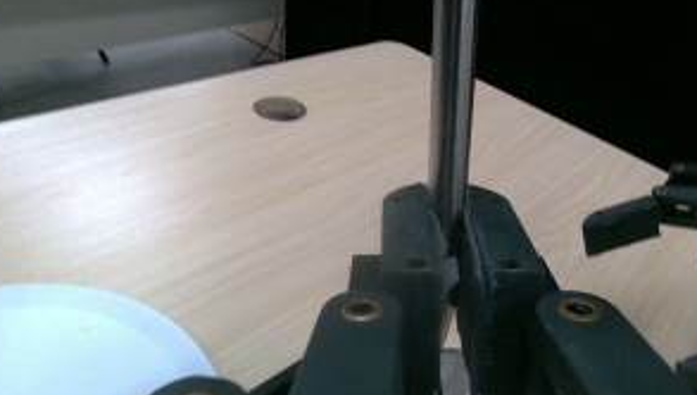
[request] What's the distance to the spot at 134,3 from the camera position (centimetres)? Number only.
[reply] 146.6
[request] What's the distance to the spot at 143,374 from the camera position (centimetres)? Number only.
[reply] 24.6
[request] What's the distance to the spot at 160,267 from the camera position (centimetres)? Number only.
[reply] 31.5
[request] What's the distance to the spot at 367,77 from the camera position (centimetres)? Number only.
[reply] 57.5
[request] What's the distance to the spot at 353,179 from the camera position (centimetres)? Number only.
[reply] 41.1
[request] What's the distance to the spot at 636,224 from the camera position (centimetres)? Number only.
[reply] 25.9
